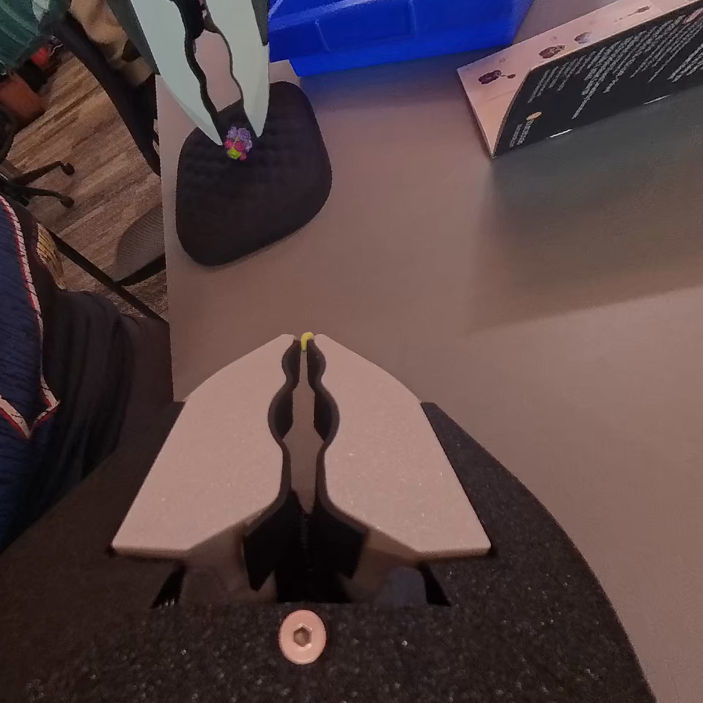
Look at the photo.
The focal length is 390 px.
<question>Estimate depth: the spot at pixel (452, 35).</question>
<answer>Approx. 28.8 centimeters</answer>
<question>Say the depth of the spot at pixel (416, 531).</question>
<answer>Approx. 6.8 centimeters</answer>
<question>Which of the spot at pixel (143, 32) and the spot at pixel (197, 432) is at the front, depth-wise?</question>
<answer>The spot at pixel (197, 432)</answer>
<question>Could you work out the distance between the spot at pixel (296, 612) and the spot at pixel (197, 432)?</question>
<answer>Approx. 4.5 centimeters</answer>
